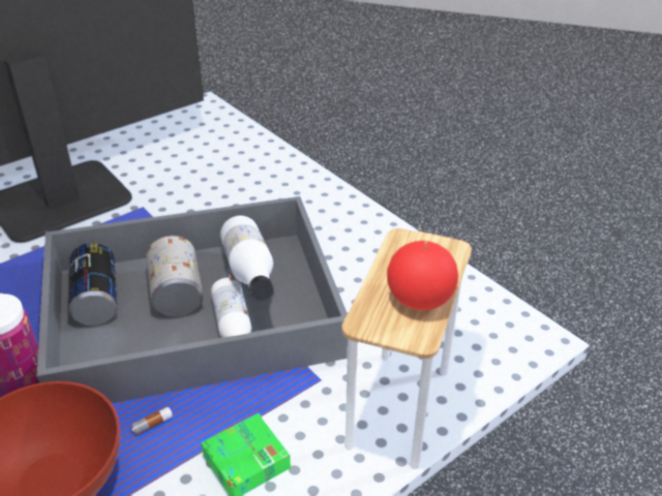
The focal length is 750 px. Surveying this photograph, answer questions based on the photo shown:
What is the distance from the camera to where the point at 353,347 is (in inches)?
32.13

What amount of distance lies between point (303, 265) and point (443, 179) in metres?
1.482

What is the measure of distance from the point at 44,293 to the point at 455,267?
0.585 metres

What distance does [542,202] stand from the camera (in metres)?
2.493

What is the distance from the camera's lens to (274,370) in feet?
3.366

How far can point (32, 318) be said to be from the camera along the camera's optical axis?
1108mm

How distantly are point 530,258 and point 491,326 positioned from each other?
3.989ft

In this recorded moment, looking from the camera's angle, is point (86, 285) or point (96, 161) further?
point (96, 161)

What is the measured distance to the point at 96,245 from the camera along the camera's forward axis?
3.733 feet

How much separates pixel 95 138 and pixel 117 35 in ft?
1.052

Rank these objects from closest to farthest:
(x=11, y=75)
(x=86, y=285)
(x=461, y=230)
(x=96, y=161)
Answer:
1. (x=86, y=285)
2. (x=11, y=75)
3. (x=96, y=161)
4. (x=461, y=230)

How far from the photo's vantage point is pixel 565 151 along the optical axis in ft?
9.006

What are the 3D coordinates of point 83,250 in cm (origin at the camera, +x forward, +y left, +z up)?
(112.6, 37.1, -0.4)

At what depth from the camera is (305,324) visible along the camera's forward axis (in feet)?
3.264

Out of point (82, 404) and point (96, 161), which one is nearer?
point (82, 404)

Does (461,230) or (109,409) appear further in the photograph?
(461,230)

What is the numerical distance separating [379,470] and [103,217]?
2.246 feet

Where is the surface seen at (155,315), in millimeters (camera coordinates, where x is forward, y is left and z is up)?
(1111, 259, -100)

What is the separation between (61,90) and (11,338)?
0.503 meters

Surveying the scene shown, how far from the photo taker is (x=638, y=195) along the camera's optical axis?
2.524 meters

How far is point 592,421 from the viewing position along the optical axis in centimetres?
178.5

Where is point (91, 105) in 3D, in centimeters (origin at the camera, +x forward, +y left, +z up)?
(128.4, 40.9, 24.3)

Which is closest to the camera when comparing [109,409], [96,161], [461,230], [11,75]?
[109,409]
